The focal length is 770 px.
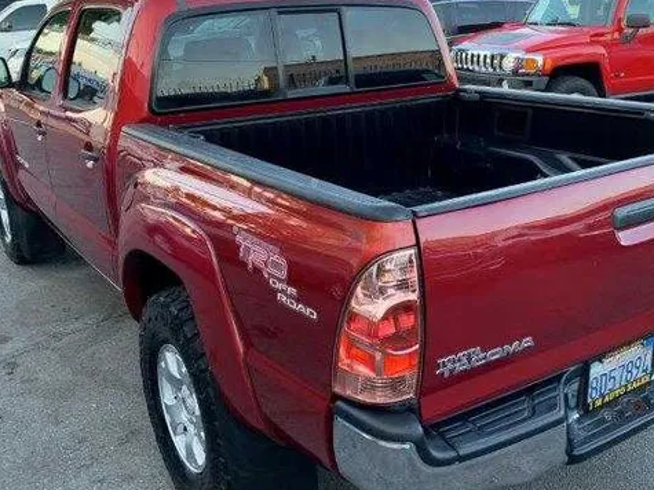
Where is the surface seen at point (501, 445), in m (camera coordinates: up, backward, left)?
(-0.53, -2.04, -0.46)

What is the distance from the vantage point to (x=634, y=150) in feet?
11.3

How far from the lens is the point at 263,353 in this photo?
7.40ft

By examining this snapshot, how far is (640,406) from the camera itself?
2424 millimetres

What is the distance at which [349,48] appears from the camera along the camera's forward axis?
12.2 ft

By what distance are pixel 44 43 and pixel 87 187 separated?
1.34 meters

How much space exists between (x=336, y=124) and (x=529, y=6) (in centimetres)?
1047

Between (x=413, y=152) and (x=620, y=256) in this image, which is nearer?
(x=620, y=256)

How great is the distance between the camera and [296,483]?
271 cm

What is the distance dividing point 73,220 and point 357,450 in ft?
8.44

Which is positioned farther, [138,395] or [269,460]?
[138,395]

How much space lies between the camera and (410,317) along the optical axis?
1902 mm

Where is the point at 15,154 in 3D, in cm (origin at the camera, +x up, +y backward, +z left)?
(57, -500, 195)

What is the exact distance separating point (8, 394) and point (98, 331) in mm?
734

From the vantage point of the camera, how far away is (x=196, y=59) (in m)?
3.38

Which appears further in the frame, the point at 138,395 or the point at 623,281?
the point at 138,395

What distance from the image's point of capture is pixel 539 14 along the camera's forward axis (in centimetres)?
1015

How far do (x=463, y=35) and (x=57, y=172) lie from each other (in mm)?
8780

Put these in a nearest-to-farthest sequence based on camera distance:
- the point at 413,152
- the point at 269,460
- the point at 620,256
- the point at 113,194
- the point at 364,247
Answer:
the point at 364,247 < the point at 620,256 < the point at 269,460 < the point at 113,194 < the point at 413,152

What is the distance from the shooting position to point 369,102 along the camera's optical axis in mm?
3824

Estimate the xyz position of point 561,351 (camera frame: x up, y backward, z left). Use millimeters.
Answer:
(-310, -2212, -680)

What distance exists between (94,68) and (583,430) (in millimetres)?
2680

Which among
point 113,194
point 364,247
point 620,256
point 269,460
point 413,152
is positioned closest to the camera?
point 364,247
